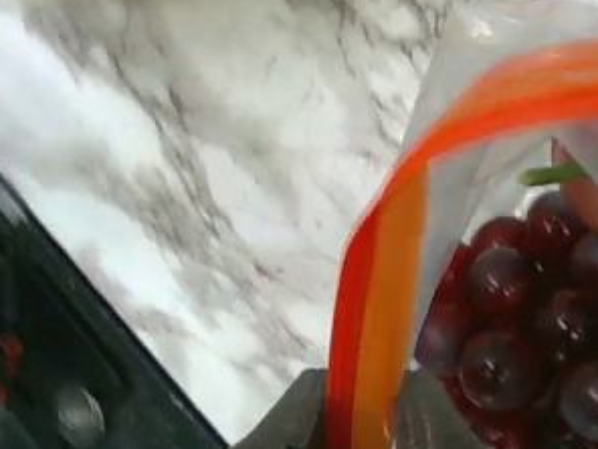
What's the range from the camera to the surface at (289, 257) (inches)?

Depth: 13.4 inches.

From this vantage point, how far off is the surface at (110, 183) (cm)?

It's about 39.5 centimetres away.

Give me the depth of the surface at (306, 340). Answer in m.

Roughly 0.337 metres.

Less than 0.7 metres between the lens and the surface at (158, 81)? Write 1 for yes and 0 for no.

1

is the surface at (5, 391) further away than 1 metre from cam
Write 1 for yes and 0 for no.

0

